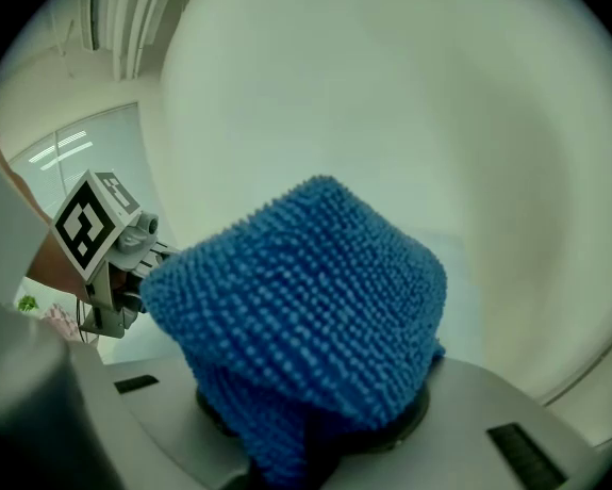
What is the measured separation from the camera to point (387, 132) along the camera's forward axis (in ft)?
0.922

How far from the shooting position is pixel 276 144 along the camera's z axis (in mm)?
481

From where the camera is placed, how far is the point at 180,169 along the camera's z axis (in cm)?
92.4

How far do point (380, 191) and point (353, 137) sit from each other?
0.143 metres

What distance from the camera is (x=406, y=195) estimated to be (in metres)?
0.316

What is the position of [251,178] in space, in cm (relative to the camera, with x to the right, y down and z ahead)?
(-22.5, -27.6, 62.5)

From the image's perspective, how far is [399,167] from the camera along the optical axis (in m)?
0.300

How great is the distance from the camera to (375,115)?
27.9 centimetres

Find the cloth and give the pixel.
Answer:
(312, 320)

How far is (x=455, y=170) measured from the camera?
229mm

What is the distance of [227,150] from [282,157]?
14.04 inches

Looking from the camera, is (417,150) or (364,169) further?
(364,169)

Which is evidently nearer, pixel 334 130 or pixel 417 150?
pixel 417 150

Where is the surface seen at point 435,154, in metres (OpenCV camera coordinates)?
(0.256, -0.183, 0.241)

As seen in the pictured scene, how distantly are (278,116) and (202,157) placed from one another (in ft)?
2.107

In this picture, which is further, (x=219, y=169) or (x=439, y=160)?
(x=219, y=169)

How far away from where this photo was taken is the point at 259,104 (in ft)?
1.451

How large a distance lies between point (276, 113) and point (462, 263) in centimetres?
62.0
